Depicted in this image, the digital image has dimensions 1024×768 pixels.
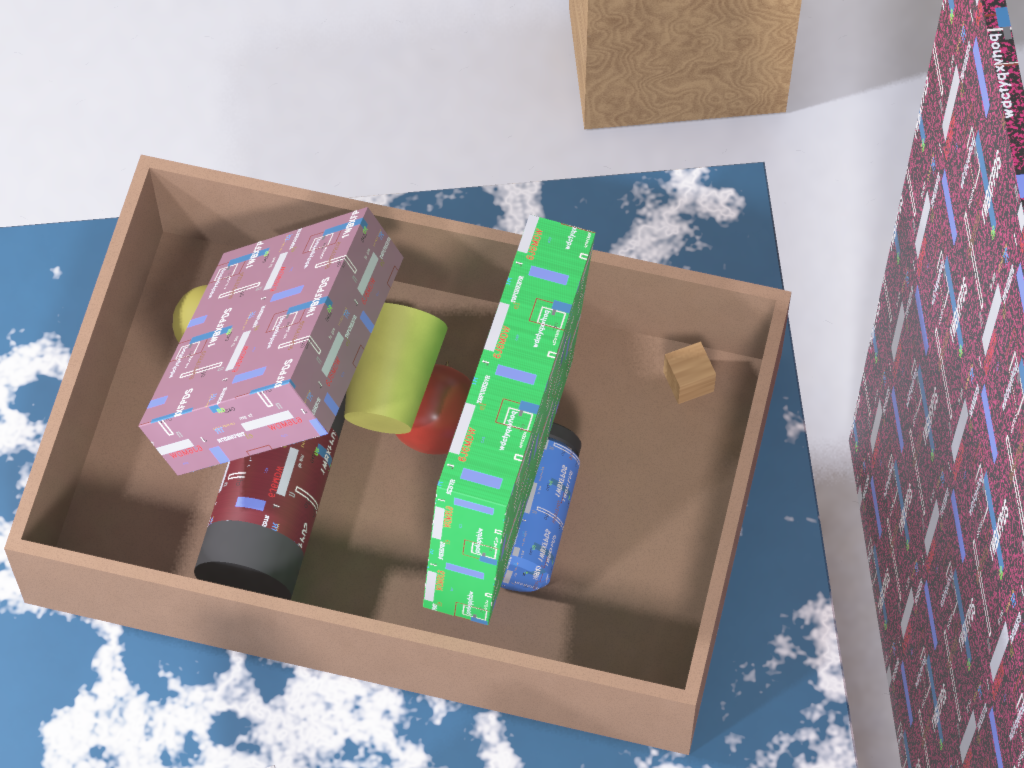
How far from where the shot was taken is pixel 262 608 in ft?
8.466

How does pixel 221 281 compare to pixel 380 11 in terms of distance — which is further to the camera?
pixel 380 11

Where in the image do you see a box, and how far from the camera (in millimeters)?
[273,343], 2569 millimeters

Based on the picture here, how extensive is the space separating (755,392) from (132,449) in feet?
1.861

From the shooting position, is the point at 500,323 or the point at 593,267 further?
the point at 593,267

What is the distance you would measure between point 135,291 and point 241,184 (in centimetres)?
15.1

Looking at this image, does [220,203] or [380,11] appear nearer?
[220,203]

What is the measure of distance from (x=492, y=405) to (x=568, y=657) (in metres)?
0.307

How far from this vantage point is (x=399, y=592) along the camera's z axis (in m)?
2.710

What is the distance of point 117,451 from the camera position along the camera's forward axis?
2773 millimetres

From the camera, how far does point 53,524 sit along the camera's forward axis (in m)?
2.706

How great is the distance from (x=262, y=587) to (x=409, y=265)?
347mm

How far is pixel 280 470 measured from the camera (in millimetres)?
2668

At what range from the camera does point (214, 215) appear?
2.823 metres

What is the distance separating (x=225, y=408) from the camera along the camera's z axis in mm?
2543

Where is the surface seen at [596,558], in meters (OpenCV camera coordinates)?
(0.075, 0.155, 2.724)

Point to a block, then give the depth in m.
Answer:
(689, 372), 2.767 m

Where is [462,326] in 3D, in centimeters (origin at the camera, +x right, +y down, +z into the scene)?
(-4.6, -5.3, 282.9)

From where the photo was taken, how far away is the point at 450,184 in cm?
366.9
